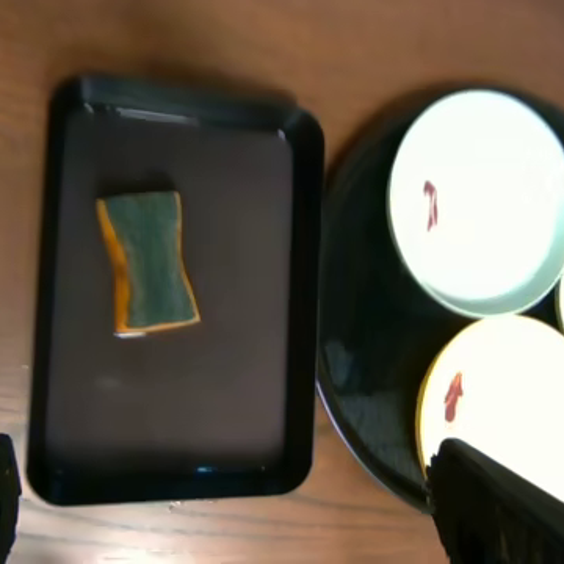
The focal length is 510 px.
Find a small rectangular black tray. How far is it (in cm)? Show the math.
Pixel: (174, 409)
Edges: (167, 498), (188, 91)
Apparent size = √((188 − 167)² + (498 − 91)²) = 408 px
Physical size ≈ 27.8 cm
Distance from the camera = focal length × physical size ÷ apparent size = 510 × 27.8 ÷ 408 = 34.8 cm
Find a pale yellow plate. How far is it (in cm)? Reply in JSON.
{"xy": [522, 406], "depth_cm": 42.5}
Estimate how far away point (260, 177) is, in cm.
38.8
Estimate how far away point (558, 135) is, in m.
0.46
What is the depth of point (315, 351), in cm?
36.1
